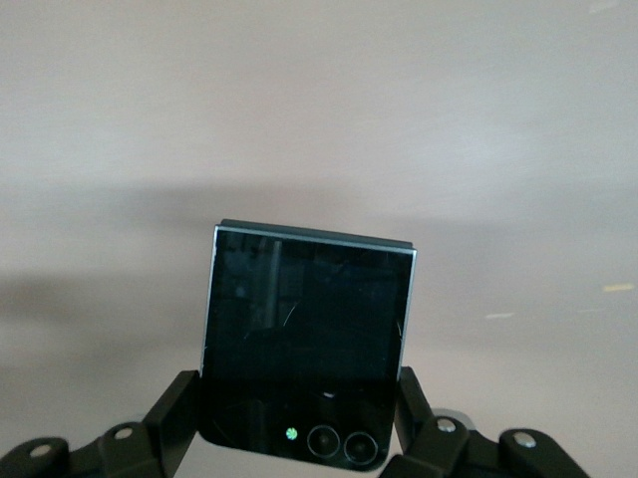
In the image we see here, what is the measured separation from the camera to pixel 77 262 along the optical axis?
26.9 centimetres

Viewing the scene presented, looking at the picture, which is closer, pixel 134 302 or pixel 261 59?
pixel 261 59

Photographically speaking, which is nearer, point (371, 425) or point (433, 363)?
point (371, 425)

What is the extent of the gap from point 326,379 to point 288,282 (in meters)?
0.036

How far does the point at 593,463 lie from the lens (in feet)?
0.927

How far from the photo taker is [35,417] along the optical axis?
0.954ft

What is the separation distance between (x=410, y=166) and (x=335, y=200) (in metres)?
0.053

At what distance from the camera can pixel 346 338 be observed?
5.26 inches

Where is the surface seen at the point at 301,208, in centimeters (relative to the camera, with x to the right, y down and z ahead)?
(-1.3, -2.1, 25.8)

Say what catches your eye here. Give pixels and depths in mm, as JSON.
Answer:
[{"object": "black phone", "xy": [308, 339], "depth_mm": 134}]

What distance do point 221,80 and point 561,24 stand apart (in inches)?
8.40

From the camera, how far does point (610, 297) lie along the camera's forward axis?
0.858 ft

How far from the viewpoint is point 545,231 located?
256 mm

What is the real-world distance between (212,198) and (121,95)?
0.089 meters

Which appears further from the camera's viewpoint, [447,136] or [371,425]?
[447,136]

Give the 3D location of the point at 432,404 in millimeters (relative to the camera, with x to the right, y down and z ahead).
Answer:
(80, 119, 278)

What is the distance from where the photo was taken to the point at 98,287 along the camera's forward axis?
27.2 cm

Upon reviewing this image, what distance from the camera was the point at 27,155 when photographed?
0.258 metres
